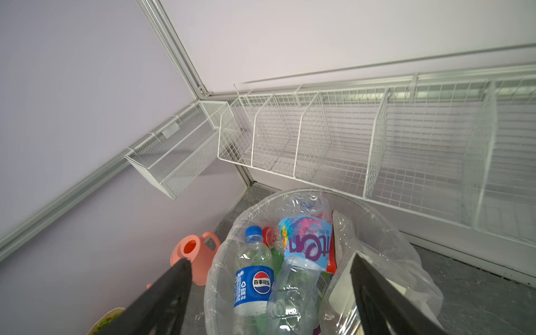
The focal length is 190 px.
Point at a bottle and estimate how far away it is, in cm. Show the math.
Location: (254, 263)
Opposite edges: (235, 280), (273, 281)
Span in the image = √((273 − 235)² + (281 − 280)²) = 38 px
True span ≈ 5.3 cm
Depth = focal length × true span ÷ span in the image = 190 × 5.3 ÷ 38 = 26.5 cm
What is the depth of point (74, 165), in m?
0.424
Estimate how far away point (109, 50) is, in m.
0.438
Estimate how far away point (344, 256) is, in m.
0.238
